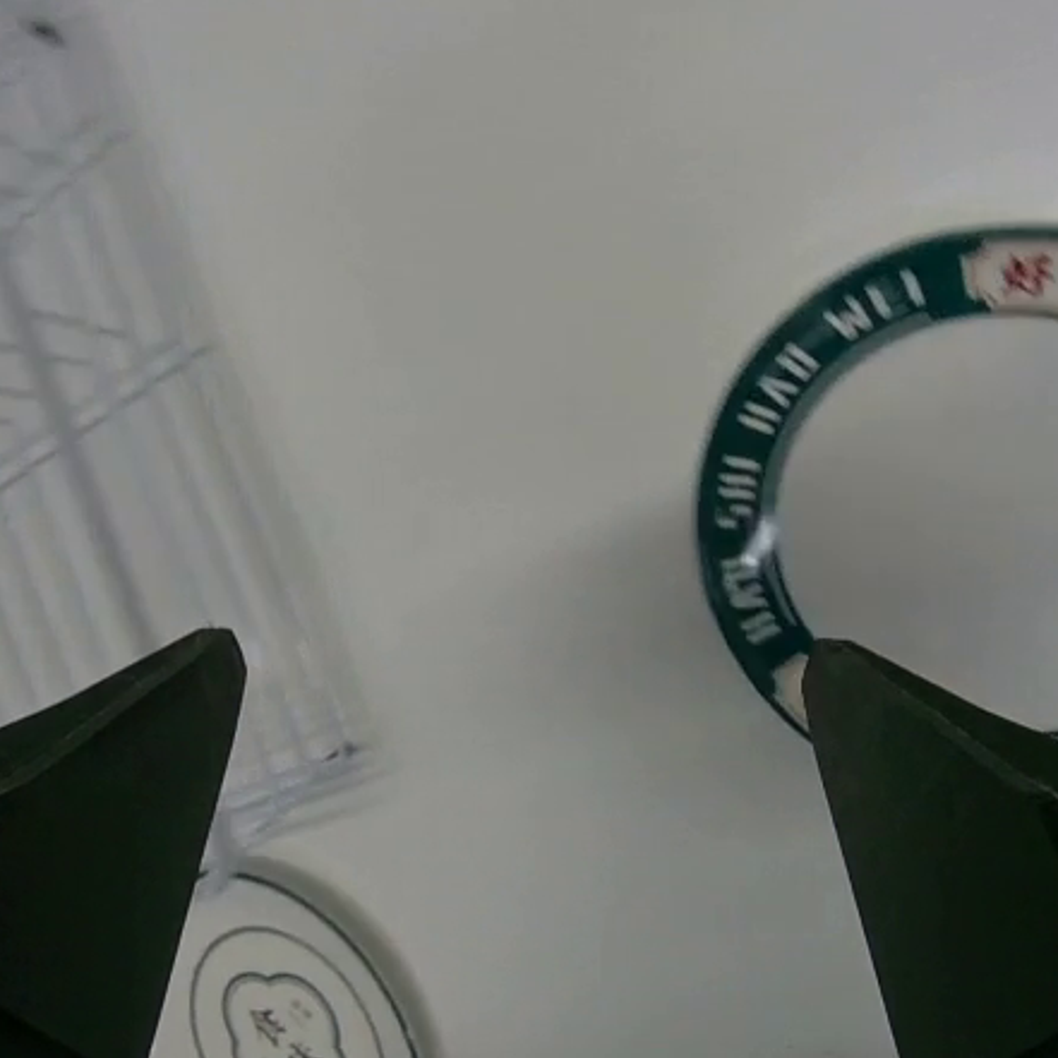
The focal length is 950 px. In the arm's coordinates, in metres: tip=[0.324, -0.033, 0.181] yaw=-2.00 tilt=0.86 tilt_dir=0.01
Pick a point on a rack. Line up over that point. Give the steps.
Rack: at (13, 488)
Spot straight below the gripper: (773, 532)
Offset right in the picture ≈ -0.390 m
Offset up in the picture ≈ 0.006 m
Picture right, in the arm's axes = (cos(yaw), sin(yaw)) = (cos(-2.00), sin(-2.00)) = (-0.416, -0.909)
Picture up, in the arm's axes = (-sin(yaw), cos(yaw)) = (0.909, -0.416)
Move = offset right × picture right + offset up × picture up = -0.390 × (-0.416, -0.909) + 0.006 × (0.909, -0.416) = (0.168, 0.352) m
Goal = tip + move = (0.324, -0.033) + (0.168, 0.352) = (0.492, 0.319) m
Length of the move = √(0.168² + 0.352²) = 0.390 m
Lined up before moving (within 0.02 m)? 0.390 ≥ 0.02, so no
